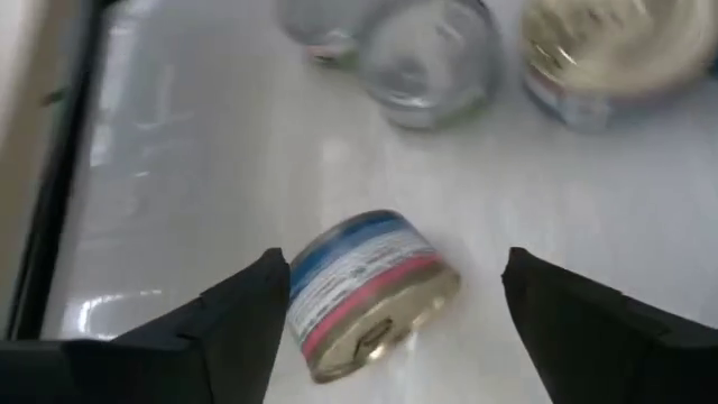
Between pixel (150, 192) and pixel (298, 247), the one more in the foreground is pixel (298, 247).
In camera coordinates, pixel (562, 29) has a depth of 18.6 centimeters.
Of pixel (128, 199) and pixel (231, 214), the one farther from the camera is pixel (128, 199).
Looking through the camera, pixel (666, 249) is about 18.4 centimeters away.
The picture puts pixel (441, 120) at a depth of 22.5 centimeters.
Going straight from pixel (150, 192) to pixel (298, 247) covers 16.7 centimeters.
